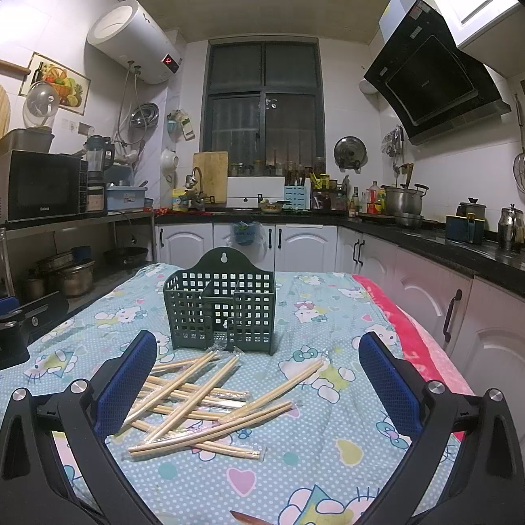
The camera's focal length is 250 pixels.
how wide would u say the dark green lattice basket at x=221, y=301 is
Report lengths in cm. 17.7
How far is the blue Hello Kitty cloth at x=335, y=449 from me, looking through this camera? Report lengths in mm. 197
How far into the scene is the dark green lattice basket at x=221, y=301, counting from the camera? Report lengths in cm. 37.4
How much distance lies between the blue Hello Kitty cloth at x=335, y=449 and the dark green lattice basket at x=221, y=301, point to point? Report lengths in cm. 26.3
